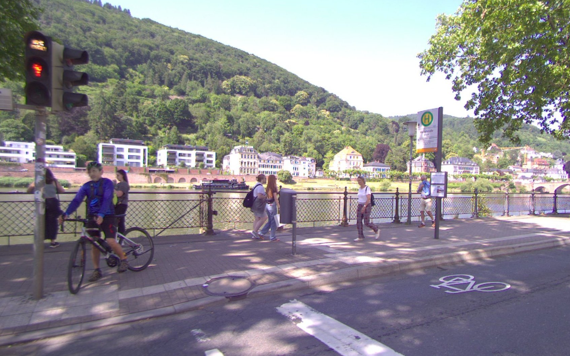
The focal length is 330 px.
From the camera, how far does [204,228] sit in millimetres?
9179

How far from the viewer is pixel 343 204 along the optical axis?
11.2 m

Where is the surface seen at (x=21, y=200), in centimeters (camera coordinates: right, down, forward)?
(-555, 47, 724)

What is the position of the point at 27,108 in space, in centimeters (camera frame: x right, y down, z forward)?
(-322, -83, 432)

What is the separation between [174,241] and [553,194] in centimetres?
2074

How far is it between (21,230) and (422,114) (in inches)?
398

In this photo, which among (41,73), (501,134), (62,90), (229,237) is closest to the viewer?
(41,73)

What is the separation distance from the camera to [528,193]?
56.3 ft

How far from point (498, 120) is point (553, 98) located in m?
8.36

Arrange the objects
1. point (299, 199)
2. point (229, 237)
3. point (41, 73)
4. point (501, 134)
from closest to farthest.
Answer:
point (41, 73) < point (229, 237) < point (299, 199) < point (501, 134)

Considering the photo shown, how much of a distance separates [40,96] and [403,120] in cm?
1083

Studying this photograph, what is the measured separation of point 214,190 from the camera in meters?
9.96

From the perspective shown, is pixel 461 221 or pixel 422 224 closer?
pixel 422 224

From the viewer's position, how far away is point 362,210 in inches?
338

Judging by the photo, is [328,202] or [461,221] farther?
[461,221]

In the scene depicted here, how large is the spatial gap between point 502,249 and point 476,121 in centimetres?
1525

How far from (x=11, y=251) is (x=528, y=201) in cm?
2102

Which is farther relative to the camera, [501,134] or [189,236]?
[501,134]

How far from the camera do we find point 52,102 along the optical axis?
4.44 metres

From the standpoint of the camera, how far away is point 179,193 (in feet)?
28.5

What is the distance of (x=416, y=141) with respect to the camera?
943 cm

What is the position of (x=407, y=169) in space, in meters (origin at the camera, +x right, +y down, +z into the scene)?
(4.49, -0.30, 12.05)

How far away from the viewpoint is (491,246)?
7.62 meters
